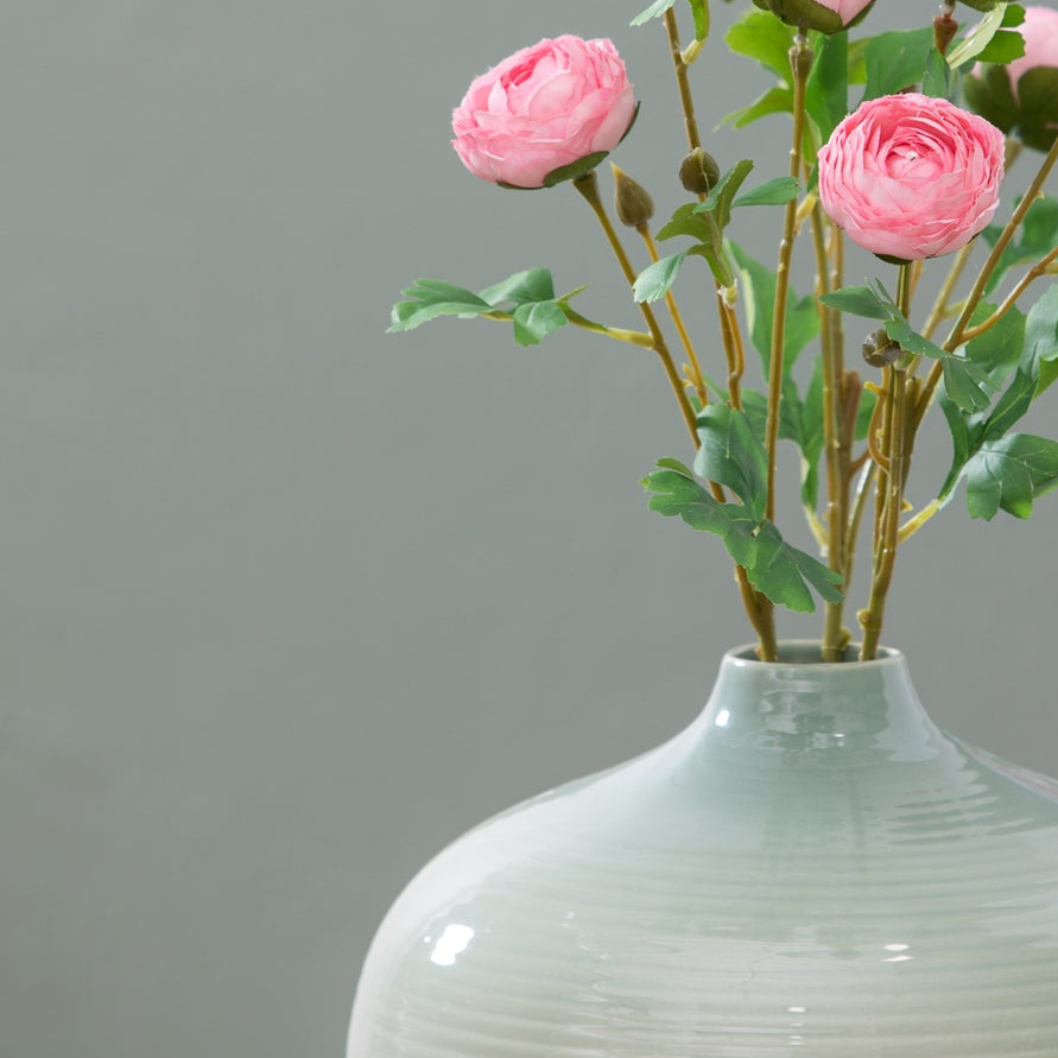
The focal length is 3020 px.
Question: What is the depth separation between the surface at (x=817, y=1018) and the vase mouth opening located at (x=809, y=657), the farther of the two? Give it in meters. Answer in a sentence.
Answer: Along the depth axis, the vase mouth opening located at (x=809, y=657) lies beyond the surface at (x=817, y=1018) by 0.123 m.

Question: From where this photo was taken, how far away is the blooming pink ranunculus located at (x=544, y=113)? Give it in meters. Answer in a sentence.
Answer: From the viewpoint of this photo, the blooming pink ranunculus located at (x=544, y=113) is 0.794 m away.

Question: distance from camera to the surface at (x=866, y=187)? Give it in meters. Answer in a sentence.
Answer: The surface at (x=866, y=187) lies at roughly 0.761 m from the camera.

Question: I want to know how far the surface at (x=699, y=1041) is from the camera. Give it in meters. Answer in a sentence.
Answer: In this image, the depth of the surface at (x=699, y=1041) is roughly 0.751 m.

